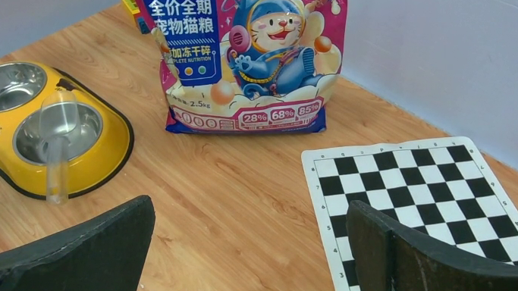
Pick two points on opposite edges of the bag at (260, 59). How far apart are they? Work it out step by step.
Actual size ≈ 27.0 cm
Opposite edges: (162, 59), (341, 59)
Size in pixels = 341 - 162 = 179 px
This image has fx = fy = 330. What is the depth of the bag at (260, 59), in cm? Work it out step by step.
Distance = focal length · actual size / size in pixels = 330 · 27.0 / 179 = 49.8 cm
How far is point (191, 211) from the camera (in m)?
0.518
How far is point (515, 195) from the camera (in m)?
0.555
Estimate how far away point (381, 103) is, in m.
0.674
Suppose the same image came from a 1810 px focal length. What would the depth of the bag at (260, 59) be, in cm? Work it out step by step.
Distance = focal length · actual size / size in pixels = 1810 · 27.0 / 179 = 273.0 cm
